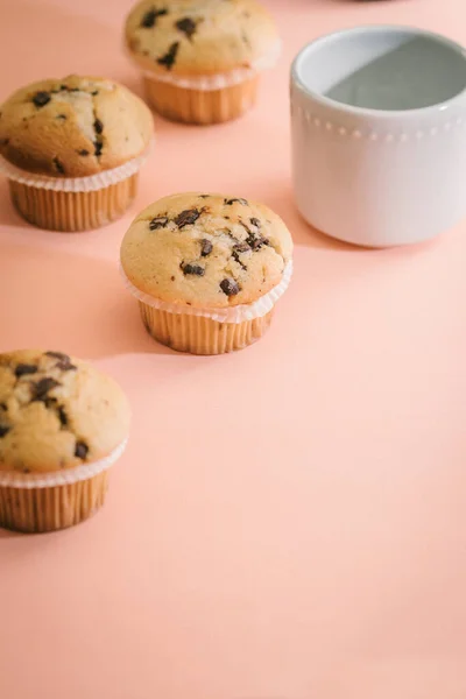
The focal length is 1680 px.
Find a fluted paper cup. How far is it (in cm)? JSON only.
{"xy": [207, 320], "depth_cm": 69.2}
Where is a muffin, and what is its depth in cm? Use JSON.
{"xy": [206, 270], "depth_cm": 68.6}
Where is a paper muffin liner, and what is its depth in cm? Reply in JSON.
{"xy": [218, 313], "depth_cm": 68.6}
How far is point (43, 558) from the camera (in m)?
0.62
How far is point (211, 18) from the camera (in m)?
0.83
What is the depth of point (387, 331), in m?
0.72
